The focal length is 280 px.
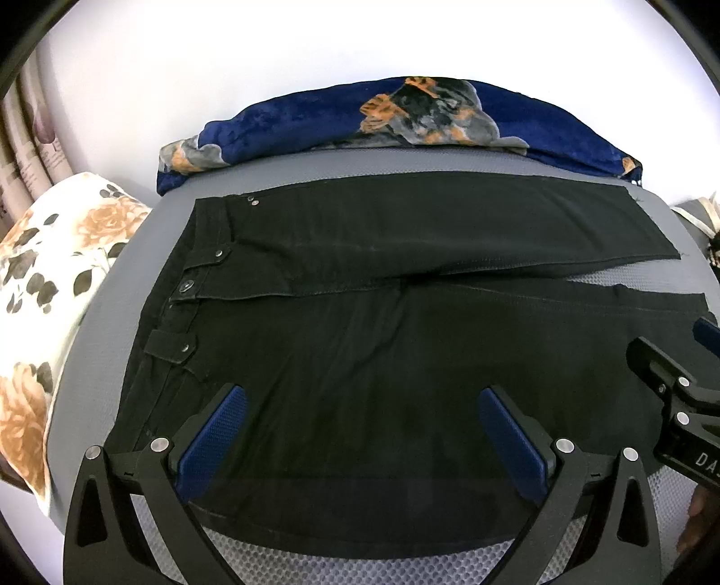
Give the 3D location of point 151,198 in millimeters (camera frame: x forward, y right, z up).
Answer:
(551, -565, 287)

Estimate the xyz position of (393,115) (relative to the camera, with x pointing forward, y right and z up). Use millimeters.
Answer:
(352, 49, 291)

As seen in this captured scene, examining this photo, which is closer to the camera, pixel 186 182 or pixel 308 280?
pixel 308 280

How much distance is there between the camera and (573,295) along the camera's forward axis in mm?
205

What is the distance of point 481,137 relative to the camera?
13.75 inches

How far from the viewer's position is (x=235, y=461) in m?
0.15

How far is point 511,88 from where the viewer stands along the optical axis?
1.113 ft

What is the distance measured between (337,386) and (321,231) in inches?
6.40

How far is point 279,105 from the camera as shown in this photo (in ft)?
1.16

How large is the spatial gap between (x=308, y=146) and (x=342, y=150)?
5.8 cm

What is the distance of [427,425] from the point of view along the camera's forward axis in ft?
0.52

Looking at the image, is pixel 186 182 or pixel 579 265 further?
pixel 186 182

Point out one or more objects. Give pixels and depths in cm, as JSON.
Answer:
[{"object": "black pants", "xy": [360, 342], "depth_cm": 19.6}]

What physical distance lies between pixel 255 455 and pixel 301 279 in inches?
5.55

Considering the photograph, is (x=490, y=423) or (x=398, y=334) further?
(x=398, y=334)

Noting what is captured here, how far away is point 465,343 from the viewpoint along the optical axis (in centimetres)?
19.1

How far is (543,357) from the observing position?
17.6 cm

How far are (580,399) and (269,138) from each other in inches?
20.38
